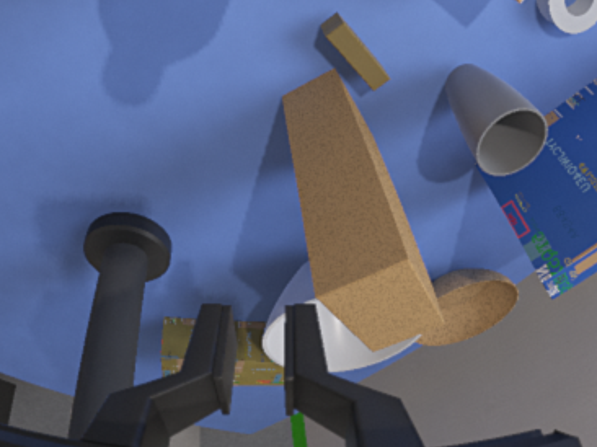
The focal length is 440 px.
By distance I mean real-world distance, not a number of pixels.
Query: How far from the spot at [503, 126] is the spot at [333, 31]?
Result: 15.4 cm.
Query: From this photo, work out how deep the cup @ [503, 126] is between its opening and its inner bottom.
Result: 7.7 cm.
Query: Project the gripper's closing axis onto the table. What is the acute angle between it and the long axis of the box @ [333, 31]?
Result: 50°.
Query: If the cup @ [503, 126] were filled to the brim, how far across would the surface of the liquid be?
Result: 5.4 cm.
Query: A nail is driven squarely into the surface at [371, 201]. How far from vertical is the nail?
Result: 90°.
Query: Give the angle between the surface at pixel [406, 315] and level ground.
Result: 0°.
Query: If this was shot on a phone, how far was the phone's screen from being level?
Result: 47°.
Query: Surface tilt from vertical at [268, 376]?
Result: 90°.
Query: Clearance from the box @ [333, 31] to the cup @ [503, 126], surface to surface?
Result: 5.2 cm.
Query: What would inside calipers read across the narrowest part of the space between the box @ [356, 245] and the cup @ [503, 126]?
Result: 6.1 cm.
